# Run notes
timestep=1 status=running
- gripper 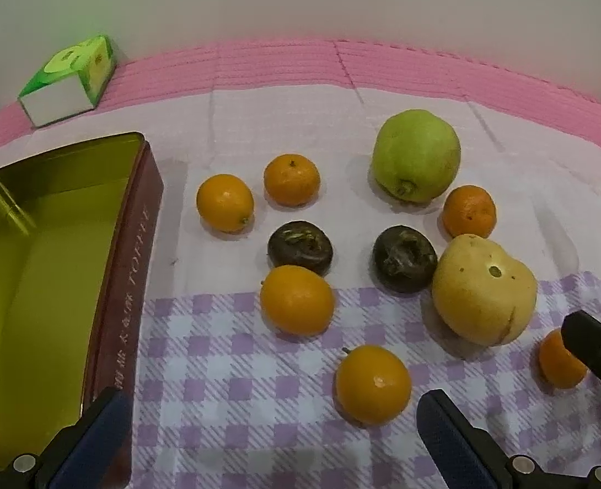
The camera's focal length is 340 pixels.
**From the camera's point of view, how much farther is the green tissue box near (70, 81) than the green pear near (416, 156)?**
0.082 m

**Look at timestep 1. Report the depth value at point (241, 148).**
0.277 m

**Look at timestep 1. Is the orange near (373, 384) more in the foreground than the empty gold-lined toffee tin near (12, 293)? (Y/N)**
Y

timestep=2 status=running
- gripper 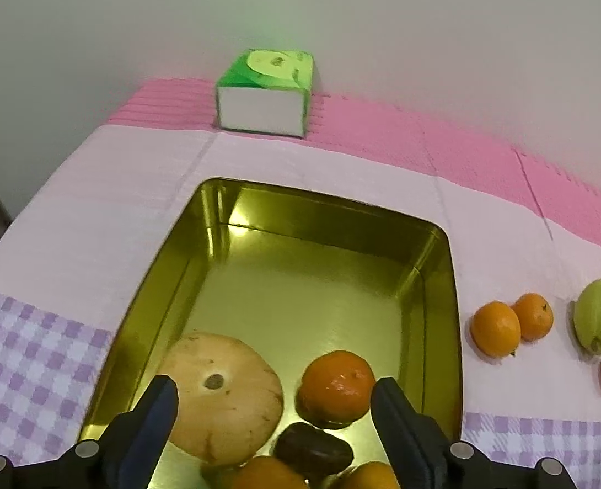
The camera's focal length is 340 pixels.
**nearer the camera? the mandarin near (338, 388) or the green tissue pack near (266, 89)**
The mandarin

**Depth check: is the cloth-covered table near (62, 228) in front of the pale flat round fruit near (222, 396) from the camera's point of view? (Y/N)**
N

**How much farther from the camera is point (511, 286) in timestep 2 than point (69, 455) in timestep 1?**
0.205 m

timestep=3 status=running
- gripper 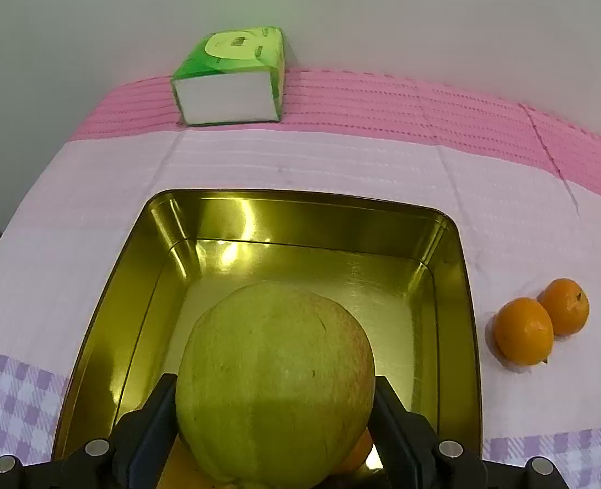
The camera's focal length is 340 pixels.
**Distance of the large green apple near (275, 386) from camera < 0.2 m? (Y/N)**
Y

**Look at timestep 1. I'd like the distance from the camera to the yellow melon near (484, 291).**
0.156 m

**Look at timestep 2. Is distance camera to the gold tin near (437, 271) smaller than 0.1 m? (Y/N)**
N

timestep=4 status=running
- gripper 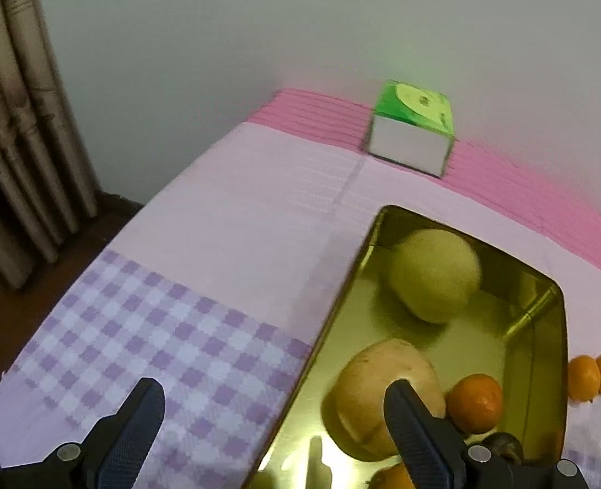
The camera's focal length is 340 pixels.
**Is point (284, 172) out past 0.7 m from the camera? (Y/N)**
N

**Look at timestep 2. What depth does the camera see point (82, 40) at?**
0.387 m

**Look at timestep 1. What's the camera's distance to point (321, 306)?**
0.172 m

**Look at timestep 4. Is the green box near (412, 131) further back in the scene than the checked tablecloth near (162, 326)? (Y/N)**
Y

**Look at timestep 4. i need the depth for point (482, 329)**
0.243 m

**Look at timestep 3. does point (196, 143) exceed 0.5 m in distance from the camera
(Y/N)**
N

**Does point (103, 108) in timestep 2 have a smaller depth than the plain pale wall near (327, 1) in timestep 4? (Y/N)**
N

